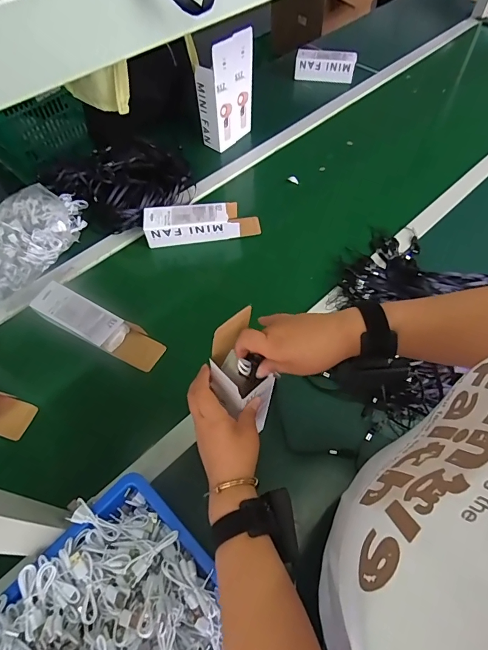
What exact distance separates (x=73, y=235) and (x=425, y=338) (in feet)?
2.439

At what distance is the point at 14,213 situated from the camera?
790 mm

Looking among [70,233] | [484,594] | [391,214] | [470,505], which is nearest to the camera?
[484,594]

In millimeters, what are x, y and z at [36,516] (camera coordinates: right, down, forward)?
(-225, 208, 414)

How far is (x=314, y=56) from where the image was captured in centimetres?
118.5

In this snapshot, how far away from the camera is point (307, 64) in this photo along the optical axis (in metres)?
1.187

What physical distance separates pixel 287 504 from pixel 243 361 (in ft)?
0.551

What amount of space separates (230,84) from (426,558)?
1.011 metres

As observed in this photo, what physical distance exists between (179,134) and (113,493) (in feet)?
2.951

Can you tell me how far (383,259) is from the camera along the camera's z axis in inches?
31.40

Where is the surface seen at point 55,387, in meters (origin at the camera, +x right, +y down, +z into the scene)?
(-0.437, 0.146, 0.886)

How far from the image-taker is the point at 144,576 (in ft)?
1.435

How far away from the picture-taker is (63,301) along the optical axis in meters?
0.702

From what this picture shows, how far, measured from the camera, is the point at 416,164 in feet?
4.410

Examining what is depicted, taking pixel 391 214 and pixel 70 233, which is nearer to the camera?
pixel 70 233

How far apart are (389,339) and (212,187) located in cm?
79.3

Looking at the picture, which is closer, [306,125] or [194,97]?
[194,97]

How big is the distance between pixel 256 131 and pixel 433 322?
1291 mm

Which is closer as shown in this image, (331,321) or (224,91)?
(331,321)

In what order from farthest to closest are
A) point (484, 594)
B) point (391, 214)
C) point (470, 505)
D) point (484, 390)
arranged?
point (391, 214)
point (484, 390)
point (470, 505)
point (484, 594)

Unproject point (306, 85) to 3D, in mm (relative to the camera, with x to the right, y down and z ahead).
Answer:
(202, -773, 1230)

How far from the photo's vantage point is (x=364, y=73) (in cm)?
119.6

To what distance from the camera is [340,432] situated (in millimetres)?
609
